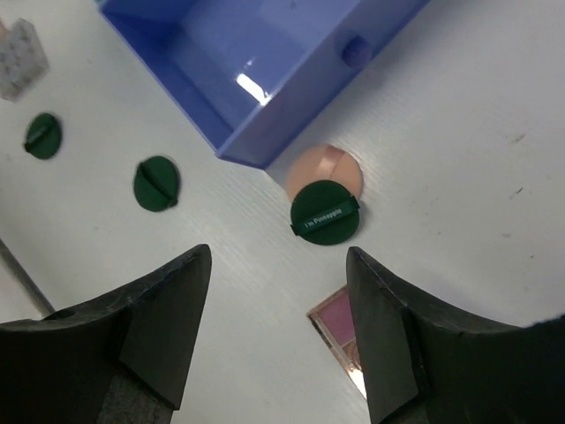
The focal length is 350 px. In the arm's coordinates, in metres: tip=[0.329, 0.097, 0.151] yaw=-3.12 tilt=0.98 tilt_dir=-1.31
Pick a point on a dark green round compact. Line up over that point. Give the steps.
Dark green round compact: pixel (324, 211)
Going straight down, the gripper lands at: (337, 245)
Gap right in the image ≈ -0.006 m
Gap up in the image ≈ 0.025 m
Image right, in the arm's axes = (cos(yaw), sin(yaw)) = (cos(-3.12), sin(-3.12)) = (-1.000, -0.022)
Image up, in the arm's axes = (-sin(yaw), cos(yaw)) = (0.022, -1.000)
Move = gap right × image right + gap up × image up = -0.006 × (-1.000, -0.022) + 0.025 × (0.022, -1.000) = (0.007, -0.025) m
Target = tip + move = (0.329, 0.097) + (0.007, -0.025) = (0.336, 0.072) m
Distance to move = √(0.007² + (-0.025)²) = 0.026 m
Already lined up (within 0.02 m)? 0.026 ≥ 0.02, so no
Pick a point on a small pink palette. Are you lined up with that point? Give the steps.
Small pink palette: pixel (330, 317)
Going straight down, the gripper lands at: (337, 245)
Gap right in the image ≈ -0.006 m
Gap up in the image ≈ -0.056 m
Image right, in the arm's axes = (cos(yaw), sin(yaw)) = (cos(-3.12), sin(-3.12)) = (-1.000, -0.022)
Image up, in the arm's axes = (-sin(yaw), cos(yaw)) = (0.022, -1.000)
Move = gap right × image right + gap up × image up = -0.006 × (-1.000, -0.022) + (-0.056) × (0.022, -1.000) = (0.005, 0.056) m
Target = tip + move = (0.329, 0.097) + (0.005, 0.056) = (0.334, 0.153) m
Distance to move = √(0.005² + 0.056²) = 0.056 m
Lined up (within 0.02 m)? 0.056 ≥ 0.02, so no
